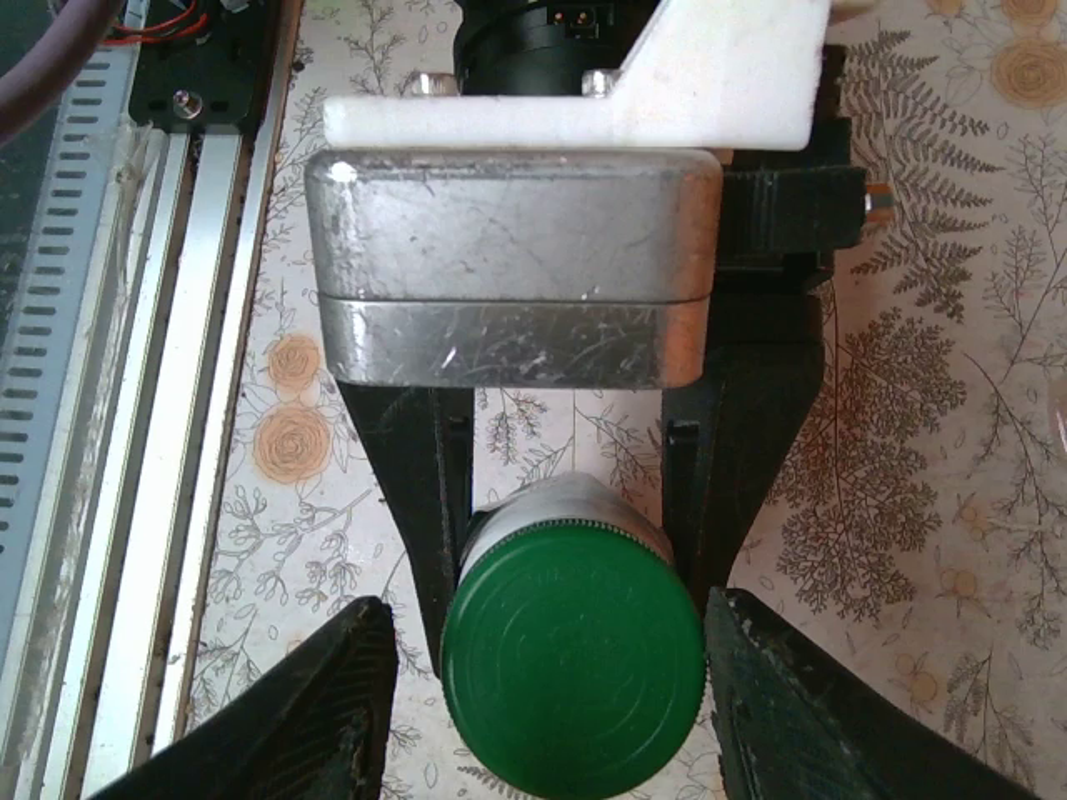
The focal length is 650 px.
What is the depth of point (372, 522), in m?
0.30
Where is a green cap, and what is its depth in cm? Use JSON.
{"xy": [572, 650], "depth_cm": 9.5}
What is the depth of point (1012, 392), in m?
0.29
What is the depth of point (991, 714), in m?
0.27
